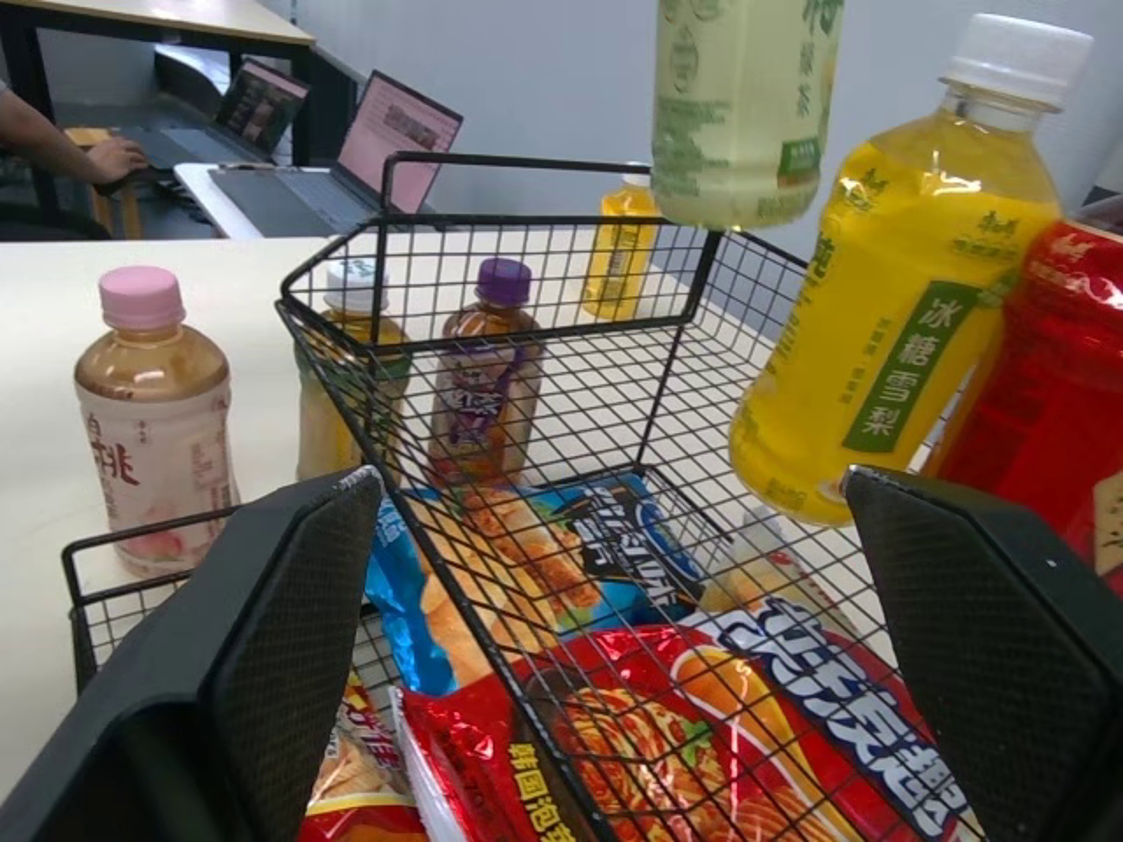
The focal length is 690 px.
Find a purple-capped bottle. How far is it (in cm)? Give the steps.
Position in the image: (485, 402)
Edge pixels: (441, 366), (540, 380)
Apparent span = sqrt((540 - 441)^2 + (380 - 366)^2) = 100 px
Physical span ≈ 5.6 cm
Depth = focal length * physical span / apparent span = 690 * 5.6 / 100 = 38.6 cm
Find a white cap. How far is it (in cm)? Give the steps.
Position in the image: (1027, 60)
Edge pixels: (960, 42), (1079, 72)
Apparent span = sqrt((1079 - 960)^2 + (72 - 42)^2) = 123 px
Physical span ≈ 2.8 cm
Depth = focal length * physical span / apparent span = 690 * 2.8 / 123 = 15.7 cm
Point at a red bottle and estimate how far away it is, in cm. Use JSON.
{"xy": [1036, 430], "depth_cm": 16.2}
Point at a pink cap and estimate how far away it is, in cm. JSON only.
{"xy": [143, 299], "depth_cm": 27.4}
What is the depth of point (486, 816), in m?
0.202
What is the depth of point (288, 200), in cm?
108.1
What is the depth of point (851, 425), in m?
0.201
